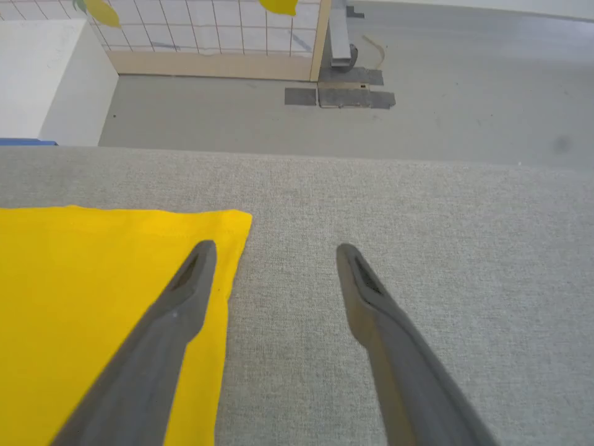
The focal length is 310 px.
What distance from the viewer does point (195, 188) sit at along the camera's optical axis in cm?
20.6

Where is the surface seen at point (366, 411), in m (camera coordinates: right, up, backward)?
(0.035, -0.096, -0.158)

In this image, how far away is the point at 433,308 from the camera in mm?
186

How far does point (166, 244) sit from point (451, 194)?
0.652 ft

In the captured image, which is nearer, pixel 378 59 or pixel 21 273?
pixel 21 273

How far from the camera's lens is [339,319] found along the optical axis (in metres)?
0.18

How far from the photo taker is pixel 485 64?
2.545 feet

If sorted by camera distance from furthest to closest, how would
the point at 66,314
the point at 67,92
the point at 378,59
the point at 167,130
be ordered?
1. the point at 378,59
2. the point at 167,130
3. the point at 67,92
4. the point at 66,314

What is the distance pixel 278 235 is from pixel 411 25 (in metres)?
0.85

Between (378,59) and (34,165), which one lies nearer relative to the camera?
(34,165)

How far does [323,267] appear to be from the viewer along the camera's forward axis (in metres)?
0.19

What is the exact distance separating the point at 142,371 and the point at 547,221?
10.55 inches

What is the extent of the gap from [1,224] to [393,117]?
695 mm

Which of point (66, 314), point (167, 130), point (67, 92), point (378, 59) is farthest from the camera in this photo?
point (378, 59)

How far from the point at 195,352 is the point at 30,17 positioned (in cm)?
76.2

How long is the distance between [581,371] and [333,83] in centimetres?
67.3

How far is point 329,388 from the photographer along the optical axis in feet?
0.53

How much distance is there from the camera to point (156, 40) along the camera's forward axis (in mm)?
594

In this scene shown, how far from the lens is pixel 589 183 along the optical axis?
251 mm

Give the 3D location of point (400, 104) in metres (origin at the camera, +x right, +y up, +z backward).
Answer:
(0.230, 0.263, -0.706)

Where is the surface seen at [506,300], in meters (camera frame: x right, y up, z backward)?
(0.126, -0.047, -0.194)

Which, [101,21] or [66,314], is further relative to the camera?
[101,21]

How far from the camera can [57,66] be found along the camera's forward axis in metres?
0.49
